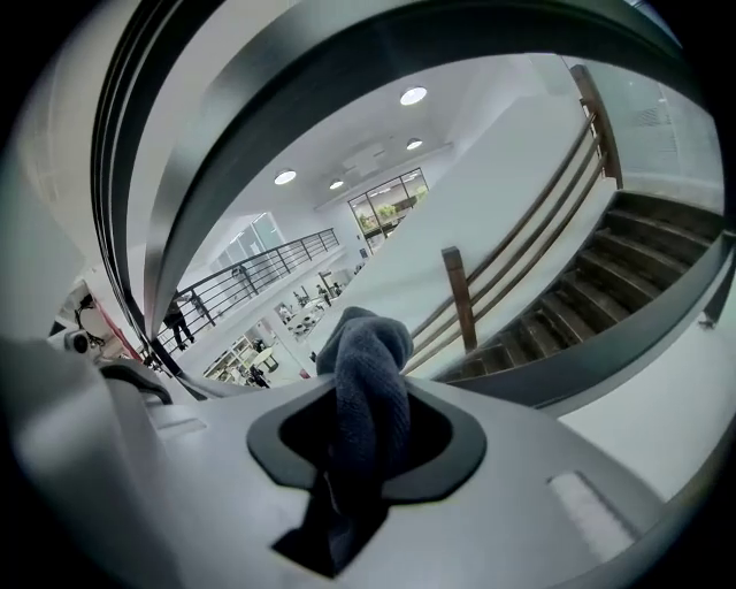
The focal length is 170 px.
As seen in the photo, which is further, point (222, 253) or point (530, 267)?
point (222, 253)

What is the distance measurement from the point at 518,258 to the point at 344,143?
212.45 inches

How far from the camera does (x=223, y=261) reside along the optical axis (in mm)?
5601

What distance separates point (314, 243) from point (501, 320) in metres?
6.054

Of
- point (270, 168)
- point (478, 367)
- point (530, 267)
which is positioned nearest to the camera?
point (530, 267)

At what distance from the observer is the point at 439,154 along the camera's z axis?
17.161 feet

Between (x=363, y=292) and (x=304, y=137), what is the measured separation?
443.5cm

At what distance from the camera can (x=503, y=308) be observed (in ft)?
4.569

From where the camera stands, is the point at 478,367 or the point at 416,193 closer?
the point at 478,367

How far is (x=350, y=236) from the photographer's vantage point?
23.842 ft

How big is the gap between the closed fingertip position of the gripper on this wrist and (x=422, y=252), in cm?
143.7

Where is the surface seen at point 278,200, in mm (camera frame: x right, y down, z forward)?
(-2918, -2744, 4561)

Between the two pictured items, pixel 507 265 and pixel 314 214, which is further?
pixel 314 214

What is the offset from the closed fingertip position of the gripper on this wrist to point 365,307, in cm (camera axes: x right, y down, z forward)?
(-9.2, 12.7, 170.4)

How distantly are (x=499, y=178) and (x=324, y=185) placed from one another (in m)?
6.441

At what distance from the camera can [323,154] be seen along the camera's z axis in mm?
4283

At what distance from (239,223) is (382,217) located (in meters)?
5.288

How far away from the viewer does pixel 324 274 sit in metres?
8.337

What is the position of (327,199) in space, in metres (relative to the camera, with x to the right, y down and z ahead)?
(-1.913, -3.680, 6.415)

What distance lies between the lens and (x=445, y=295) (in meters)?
1.533

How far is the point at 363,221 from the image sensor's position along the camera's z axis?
705.7 centimetres

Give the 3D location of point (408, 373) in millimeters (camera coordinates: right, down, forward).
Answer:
(436, 1053, 2063)

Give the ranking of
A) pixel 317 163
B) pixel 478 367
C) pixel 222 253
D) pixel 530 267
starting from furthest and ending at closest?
pixel 222 253
pixel 317 163
pixel 478 367
pixel 530 267

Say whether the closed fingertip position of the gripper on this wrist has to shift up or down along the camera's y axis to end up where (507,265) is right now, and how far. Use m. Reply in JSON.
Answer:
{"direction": "up", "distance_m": 0.266}

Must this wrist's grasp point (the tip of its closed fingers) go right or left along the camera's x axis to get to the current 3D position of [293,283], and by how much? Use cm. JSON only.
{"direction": "left", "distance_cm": 206.4}

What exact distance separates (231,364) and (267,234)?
18.002ft

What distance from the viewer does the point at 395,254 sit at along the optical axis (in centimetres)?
149.9
